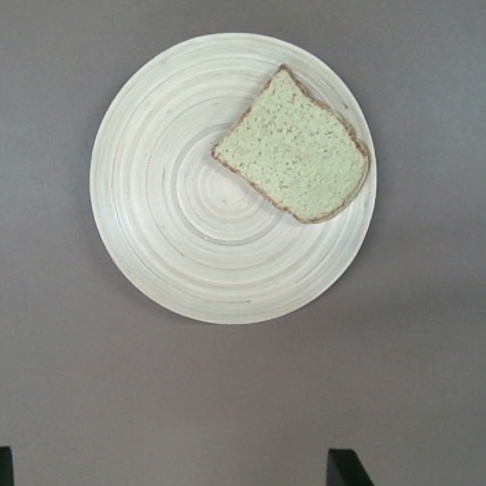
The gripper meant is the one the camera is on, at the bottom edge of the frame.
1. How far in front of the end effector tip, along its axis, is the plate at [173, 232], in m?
The plate at [173, 232] is 0.439 metres ahead.
